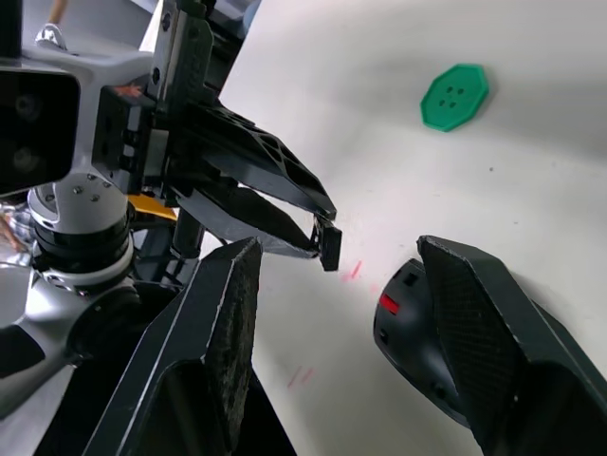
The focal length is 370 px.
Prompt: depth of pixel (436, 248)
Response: The camera is 9.3 cm from pixel (436, 248).

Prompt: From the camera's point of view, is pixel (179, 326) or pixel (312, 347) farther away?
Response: Pixel (312, 347) is further away.

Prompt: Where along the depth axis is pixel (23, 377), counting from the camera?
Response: 28.6 cm, roughly.

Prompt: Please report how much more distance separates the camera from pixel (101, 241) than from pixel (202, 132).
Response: About 13.3 cm further away.

